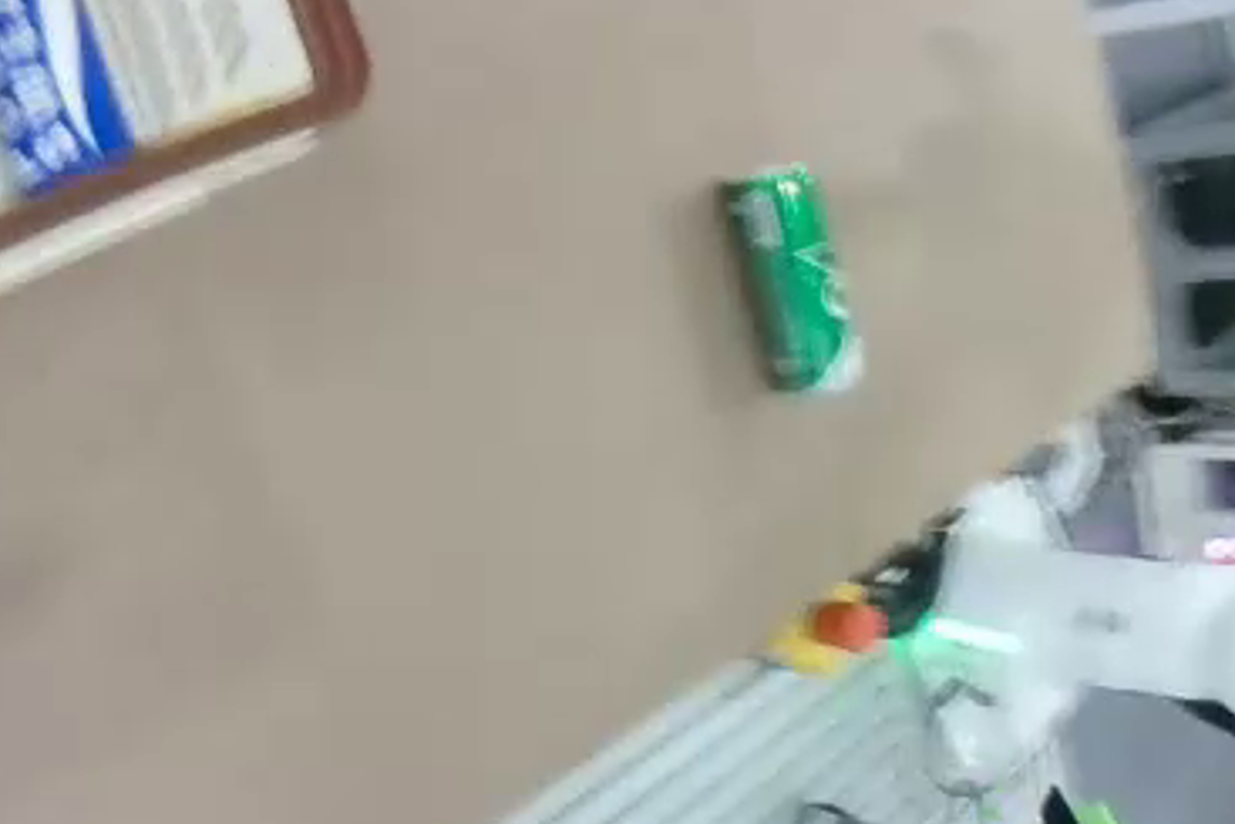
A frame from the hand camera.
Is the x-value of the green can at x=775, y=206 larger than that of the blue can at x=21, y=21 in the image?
Yes
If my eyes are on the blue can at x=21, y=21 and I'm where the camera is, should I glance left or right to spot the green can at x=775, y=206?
Right
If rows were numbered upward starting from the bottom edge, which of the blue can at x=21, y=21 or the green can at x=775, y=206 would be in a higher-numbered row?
The blue can
